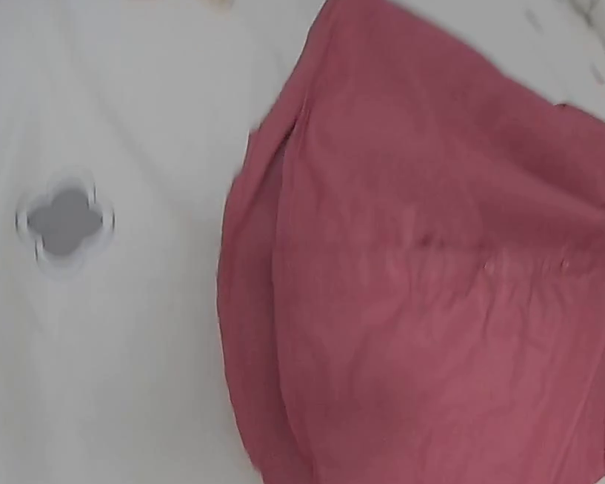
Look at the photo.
Which is at a greater distance from the camera, the spot at 352,243 or the spot at 261,451?
spot at 352,243
Which one is more distant from the lens: the spot at 282,105 or the spot at 532,213?
spot at 532,213
Distance of the spot at 308,267 from the lens, in cm? Leave out the unit.
21.6
What distance separates the spot at 352,243 from the spot at 282,105, in cm? Leave out the unit.
8.8
how far apart the spot at 308,267 and the spot at 532,213
[cm] Leave out the unit.
17.7
Give me the range from the camera to the spot at 287,282. [cm] Leave out the unit.
21.0
The spot at 366,323 is how far from the camera, in cm? Leave out the unit.
21.9
